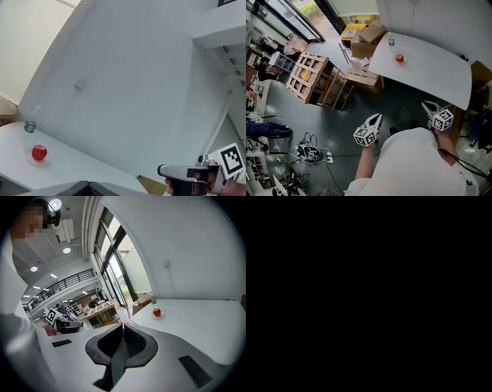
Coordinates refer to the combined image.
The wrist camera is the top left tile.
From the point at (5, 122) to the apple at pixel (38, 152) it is 0.408 meters.
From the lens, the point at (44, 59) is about 0.904 meters away.
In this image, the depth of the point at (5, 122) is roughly 0.649 meters.
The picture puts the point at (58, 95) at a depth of 0.977 meters.
